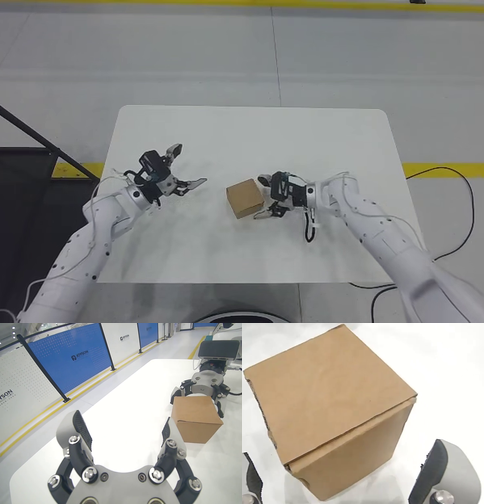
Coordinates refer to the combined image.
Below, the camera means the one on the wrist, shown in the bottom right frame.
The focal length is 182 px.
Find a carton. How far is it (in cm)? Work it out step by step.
Position in the image: (331, 412)
Edge pixels: (271, 441), (402, 379)
Apparent size = sqrt((402 - 271)**2 + (441 - 379)**2) = 145 px
Actual size ~ 8.1 cm
Distance = focal length * actual size / apparent size = 182 * 8.1 / 145 = 10.2 cm
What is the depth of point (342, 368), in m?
0.114
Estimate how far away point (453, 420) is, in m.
0.185
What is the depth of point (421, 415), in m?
0.191
